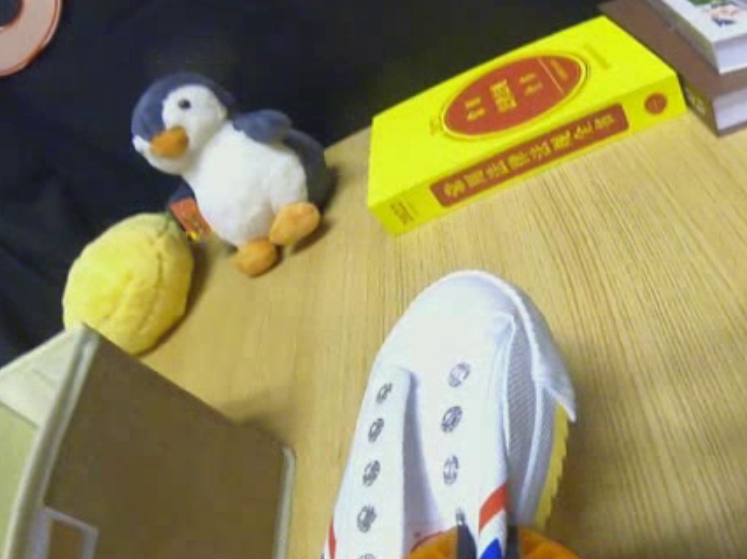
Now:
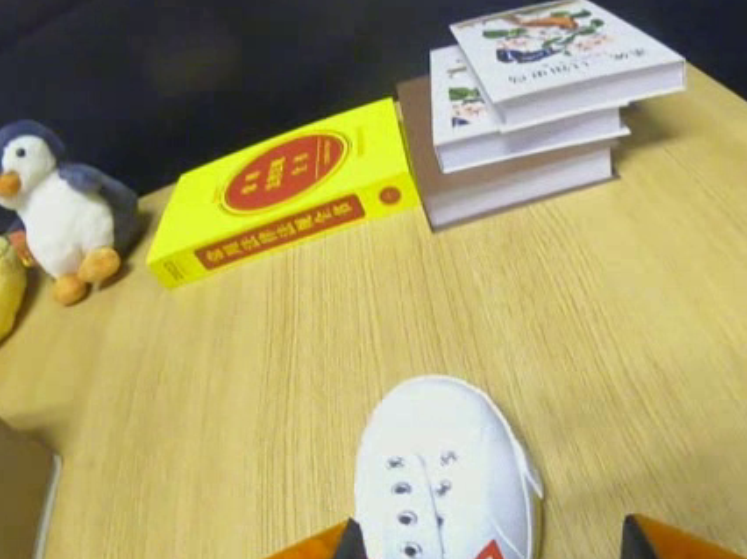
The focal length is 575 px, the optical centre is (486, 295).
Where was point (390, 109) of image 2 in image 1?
[610, 26]
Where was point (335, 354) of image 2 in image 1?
[661, 274]
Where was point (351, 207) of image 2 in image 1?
[614, 119]
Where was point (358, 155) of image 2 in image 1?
[602, 67]
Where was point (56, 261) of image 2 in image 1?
[239, 227]
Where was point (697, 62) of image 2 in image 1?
out of view
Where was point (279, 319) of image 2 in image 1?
[565, 247]
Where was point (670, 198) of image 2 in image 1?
out of view
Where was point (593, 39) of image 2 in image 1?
out of view
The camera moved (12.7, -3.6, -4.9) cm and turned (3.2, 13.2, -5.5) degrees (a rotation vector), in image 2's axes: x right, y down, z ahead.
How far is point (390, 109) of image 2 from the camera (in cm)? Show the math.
Match in image 1: (610, 26)
Lens distortion: too large to triangulate
Depth by eye: about 56.6 cm
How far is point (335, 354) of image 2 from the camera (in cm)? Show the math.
Match in image 1: (661, 274)
Lens distortion: too large to triangulate
Depth by eye: about 37.9 cm
